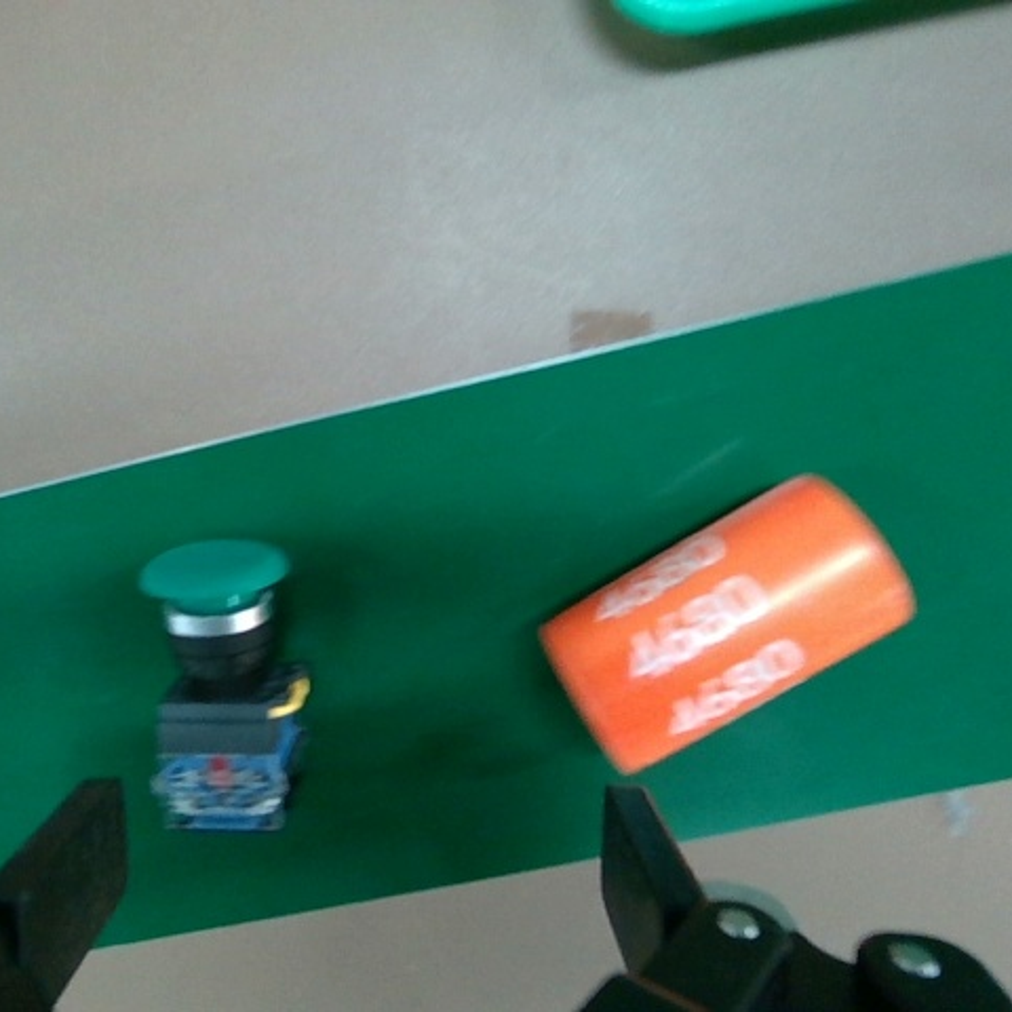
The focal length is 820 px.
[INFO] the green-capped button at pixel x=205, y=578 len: 4.1 centimetres
